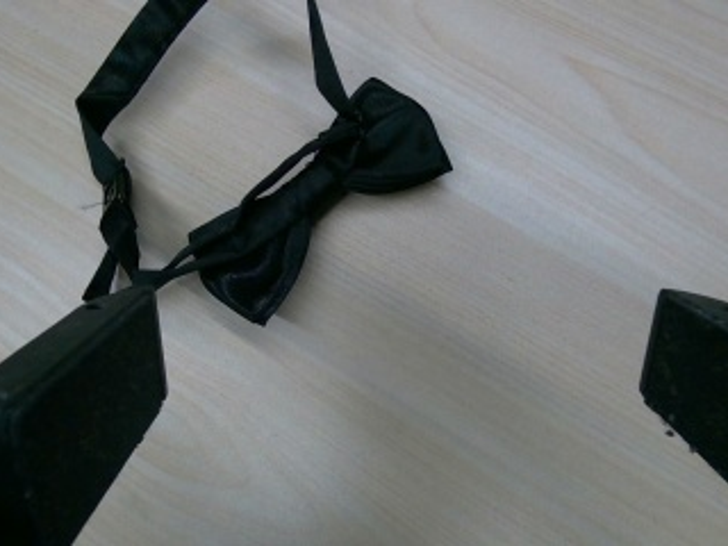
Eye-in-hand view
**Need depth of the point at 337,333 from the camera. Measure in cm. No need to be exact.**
18

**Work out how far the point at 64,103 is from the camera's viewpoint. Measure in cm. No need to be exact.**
20

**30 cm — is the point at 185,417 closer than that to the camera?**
Yes

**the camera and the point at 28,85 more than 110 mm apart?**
Yes

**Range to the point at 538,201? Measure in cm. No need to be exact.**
18

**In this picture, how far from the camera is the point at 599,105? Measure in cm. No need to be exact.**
19

